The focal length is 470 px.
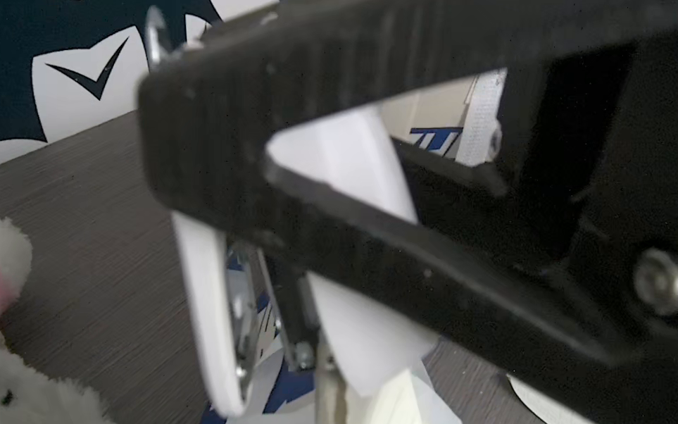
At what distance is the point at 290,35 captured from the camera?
0.170ft

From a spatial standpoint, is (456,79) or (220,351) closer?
(456,79)

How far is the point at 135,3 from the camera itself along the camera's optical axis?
468 millimetres

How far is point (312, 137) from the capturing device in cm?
6.3

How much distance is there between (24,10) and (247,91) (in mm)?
439

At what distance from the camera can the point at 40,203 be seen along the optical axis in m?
0.40

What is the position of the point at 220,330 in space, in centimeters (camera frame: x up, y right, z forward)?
(-1.7, -1.8, 7.1)

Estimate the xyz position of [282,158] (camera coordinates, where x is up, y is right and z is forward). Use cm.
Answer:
(0.7, -0.7, 6.2)

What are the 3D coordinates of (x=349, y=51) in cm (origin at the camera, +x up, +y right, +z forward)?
(1.6, 0.1, 5.1)

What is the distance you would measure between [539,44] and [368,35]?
17 mm

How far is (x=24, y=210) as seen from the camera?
0.40 meters

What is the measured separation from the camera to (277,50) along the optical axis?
52 mm

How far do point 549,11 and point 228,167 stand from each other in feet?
0.12

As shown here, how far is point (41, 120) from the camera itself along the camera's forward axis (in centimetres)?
44.2

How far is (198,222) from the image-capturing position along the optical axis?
62 mm

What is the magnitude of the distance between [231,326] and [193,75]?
3.7cm

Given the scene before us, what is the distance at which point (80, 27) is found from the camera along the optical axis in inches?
17.04
